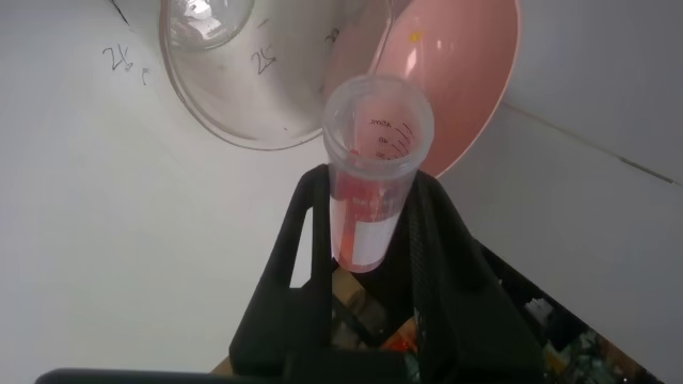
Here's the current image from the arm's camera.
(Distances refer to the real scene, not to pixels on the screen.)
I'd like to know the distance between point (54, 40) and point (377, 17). About 15.3 cm.
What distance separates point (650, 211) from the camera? About 34.5 cm.
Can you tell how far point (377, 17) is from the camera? About 18.4 cm.
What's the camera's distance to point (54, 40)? About 15.3 cm.
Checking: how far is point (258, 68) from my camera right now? About 21.8 cm.
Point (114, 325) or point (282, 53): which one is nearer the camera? Point (282, 53).
